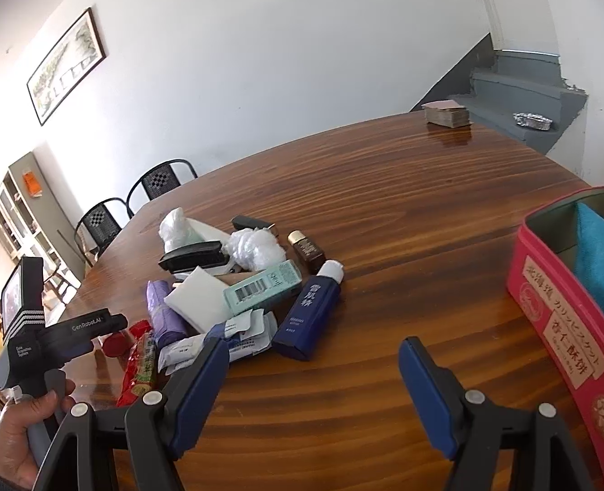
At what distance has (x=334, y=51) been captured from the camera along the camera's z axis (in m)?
1.477

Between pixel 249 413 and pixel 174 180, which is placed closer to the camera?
pixel 249 413

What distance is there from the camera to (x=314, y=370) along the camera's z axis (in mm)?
180

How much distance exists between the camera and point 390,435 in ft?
0.413

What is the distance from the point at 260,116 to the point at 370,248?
178.8cm

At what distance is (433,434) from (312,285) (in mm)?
163

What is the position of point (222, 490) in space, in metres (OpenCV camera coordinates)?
(-0.053, 0.153, 0.120)

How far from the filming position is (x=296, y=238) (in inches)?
11.48

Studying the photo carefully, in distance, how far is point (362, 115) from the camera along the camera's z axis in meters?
1.720

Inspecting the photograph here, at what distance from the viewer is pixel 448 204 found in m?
0.284

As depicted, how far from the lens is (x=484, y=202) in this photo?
267 millimetres

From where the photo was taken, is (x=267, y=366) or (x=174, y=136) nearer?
(x=267, y=366)

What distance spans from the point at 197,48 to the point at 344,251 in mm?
1971

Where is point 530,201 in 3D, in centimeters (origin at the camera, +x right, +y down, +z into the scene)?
(26.2, -5.8, 24.1)

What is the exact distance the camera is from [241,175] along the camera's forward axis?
63.4 cm

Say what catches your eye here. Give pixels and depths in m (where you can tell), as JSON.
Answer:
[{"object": "dark blue bottle", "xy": [309, 315], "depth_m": 0.196}, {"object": "pink biscuit tin", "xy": [590, 361]}]

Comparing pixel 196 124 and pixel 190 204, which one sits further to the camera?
pixel 196 124

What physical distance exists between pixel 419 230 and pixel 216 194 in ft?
1.464
